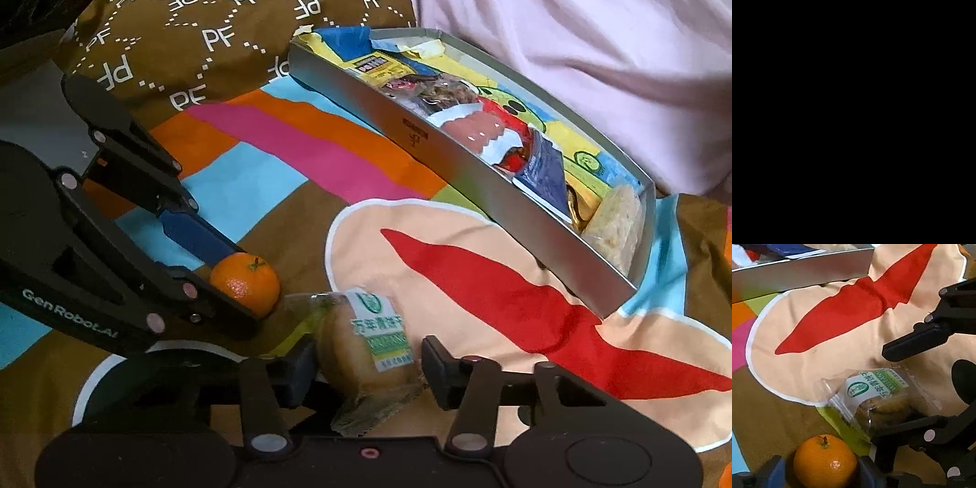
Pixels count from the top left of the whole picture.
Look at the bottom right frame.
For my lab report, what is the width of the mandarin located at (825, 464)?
3.6 cm.
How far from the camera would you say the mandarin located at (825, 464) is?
14.8 cm.
